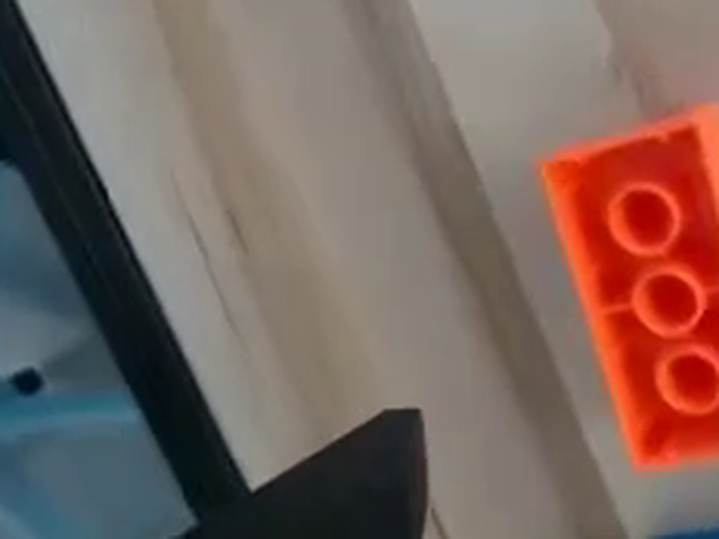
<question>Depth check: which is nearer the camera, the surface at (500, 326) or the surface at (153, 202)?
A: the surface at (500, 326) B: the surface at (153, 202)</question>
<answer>A</answer>
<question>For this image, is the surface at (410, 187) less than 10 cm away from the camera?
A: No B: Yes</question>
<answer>A</answer>
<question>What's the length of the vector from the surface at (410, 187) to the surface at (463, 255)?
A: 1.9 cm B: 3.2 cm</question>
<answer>A</answer>
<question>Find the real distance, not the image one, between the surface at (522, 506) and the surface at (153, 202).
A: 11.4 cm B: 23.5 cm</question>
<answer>A</answer>
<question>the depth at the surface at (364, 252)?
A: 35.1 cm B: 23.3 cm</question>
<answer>B</answer>
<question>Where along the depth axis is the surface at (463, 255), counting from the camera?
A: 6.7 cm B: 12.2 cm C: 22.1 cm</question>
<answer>C</answer>
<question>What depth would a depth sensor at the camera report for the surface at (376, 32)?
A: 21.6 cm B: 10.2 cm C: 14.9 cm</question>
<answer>A</answer>
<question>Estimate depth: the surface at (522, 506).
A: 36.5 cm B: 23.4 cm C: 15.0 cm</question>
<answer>B</answer>
